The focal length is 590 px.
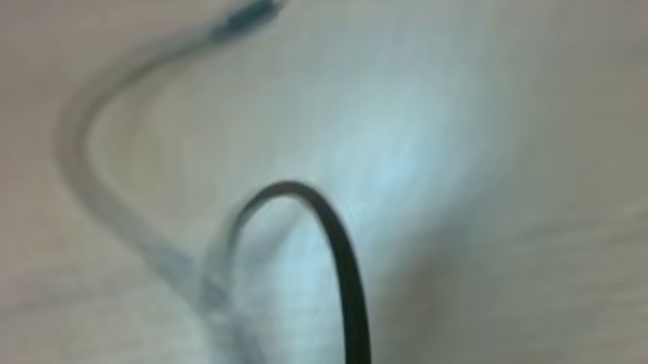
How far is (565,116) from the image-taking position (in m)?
0.284

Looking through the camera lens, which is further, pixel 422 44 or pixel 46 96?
pixel 46 96

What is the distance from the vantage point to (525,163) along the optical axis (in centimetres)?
28.4

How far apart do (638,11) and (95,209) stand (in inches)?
11.35

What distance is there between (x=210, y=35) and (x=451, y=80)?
0.403 feet

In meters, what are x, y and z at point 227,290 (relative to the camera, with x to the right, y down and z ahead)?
(-0.048, 0.055, 0.297)

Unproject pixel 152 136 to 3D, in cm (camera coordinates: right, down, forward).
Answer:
(-8.6, -2.2, 30.7)

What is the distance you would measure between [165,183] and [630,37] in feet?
0.794

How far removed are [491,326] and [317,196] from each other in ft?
0.353

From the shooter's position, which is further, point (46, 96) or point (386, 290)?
point (46, 96)

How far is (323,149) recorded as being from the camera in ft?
0.972

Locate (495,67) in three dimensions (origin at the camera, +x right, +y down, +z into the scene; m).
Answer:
(0.085, -0.056, 0.289)

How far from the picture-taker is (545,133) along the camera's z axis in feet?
0.932

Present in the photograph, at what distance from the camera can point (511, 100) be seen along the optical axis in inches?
11.31

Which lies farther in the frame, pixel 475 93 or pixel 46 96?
pixel 46 96

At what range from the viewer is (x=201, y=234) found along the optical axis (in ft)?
0.985

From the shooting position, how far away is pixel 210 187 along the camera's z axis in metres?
0.302

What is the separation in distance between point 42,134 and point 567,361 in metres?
0.289

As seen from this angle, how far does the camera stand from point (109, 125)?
0.310 metres

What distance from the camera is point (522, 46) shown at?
289 millimetres

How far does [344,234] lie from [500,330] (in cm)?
9.0
